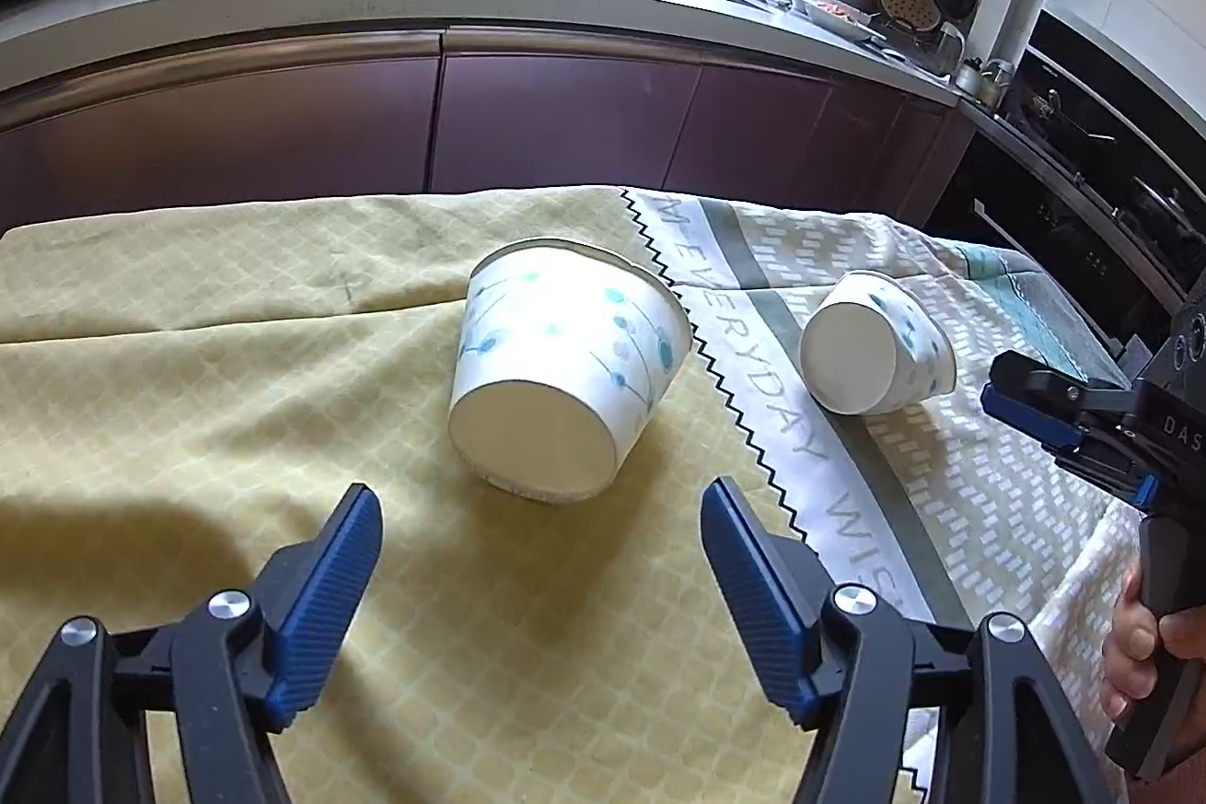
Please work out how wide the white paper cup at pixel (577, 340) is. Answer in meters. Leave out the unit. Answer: 0.068
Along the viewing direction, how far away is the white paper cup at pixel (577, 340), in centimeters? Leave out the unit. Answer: 16.2
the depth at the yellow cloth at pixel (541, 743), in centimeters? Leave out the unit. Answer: 12.3
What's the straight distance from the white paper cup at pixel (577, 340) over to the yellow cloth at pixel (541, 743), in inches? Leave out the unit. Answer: 4.5
